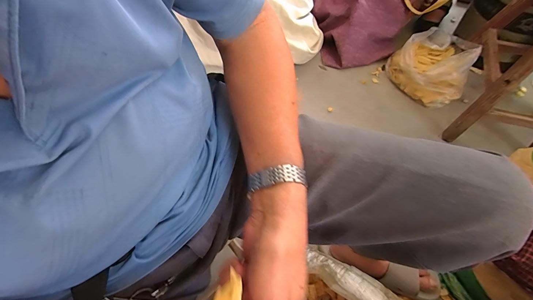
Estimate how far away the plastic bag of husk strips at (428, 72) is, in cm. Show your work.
Edges: (388, 59), (462, 92)
Physical span ≈ 28.1 cm
Apparent span = √((462 − 388)² + (92 − 59)²) = 81 px
Focal length ≈ 270 px
Distance = focal length × physical span / apparent span = 270 × 28.1 / 81 = 93.7 cm
